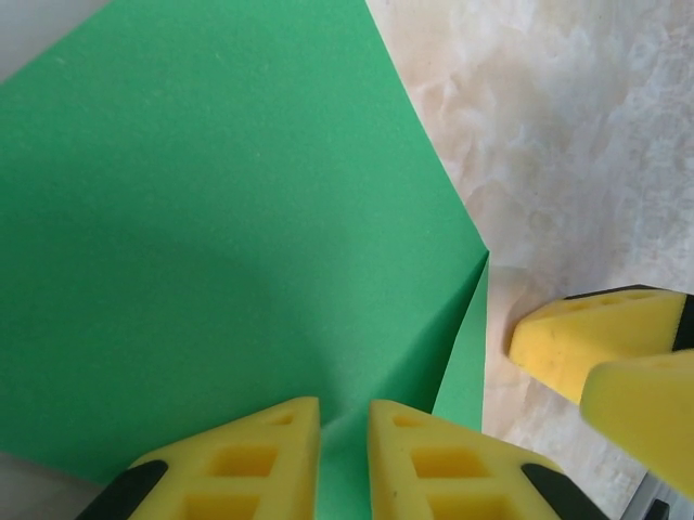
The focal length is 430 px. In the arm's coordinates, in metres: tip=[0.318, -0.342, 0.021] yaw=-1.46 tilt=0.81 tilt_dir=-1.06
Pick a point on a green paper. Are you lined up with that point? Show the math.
Green paper: pixel (240, 235)
Going straight down, the gripper lands at: (326, 409)
Offset right in the image ≈ -0.021 m
Offset up in the image ≈ 0.042 m
Image right, in the arm's axes = (cos(yaw), sin(yaw)) = (cos(-1.46), sin(-1.46)) = (0.111, -0.994)
Image up, in the arm's axes = (-sin(yaw), cos(yaw)) = (0.994, 0.111)
Move = offset right · image right + offset up · image up = -0.021 · (0.111, -0.994) + 0.042 · (0.994, 0.111) = (0.039, 0.026) m
New position = tip + move = (0.318, -0.342) + (0.039, 0.026) = (0.357, -0.316) m
Length of the move = √(0.039² + 0.026²) = 0.047 m
Lined up (within 0.02 m)? 0.047 ≥ 0.02, so no
